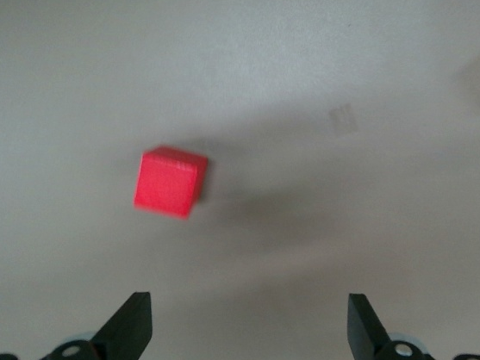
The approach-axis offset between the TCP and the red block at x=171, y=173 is thirteen centimetres.
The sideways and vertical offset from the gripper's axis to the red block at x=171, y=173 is eight centimetres to the left and five centimetres up.
